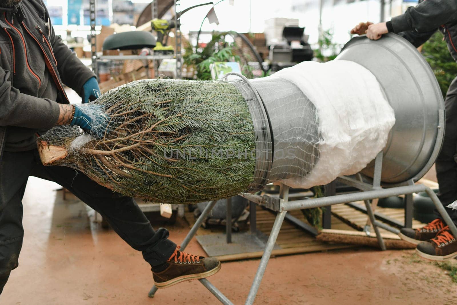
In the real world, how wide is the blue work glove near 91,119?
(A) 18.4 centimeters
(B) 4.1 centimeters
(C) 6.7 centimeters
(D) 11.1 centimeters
D
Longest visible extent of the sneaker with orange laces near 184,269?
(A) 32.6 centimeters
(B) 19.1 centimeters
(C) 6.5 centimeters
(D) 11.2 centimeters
A
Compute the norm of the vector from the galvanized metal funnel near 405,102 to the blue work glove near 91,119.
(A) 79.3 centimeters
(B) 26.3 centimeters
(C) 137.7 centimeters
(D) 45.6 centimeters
C
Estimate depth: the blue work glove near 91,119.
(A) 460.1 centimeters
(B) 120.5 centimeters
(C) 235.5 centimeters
C
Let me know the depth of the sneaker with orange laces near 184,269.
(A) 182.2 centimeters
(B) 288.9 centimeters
B
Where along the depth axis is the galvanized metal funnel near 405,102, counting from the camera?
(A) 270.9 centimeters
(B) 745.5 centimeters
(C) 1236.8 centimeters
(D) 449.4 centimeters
A
